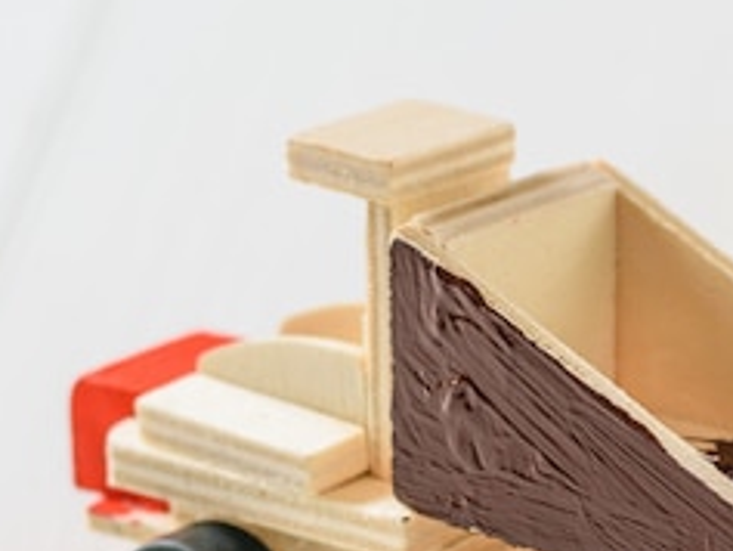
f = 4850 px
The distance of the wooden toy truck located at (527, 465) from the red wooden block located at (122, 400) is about 2.0 inches.
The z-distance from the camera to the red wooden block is 16.7 inches.
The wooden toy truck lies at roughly 15.4 inches from the camera.
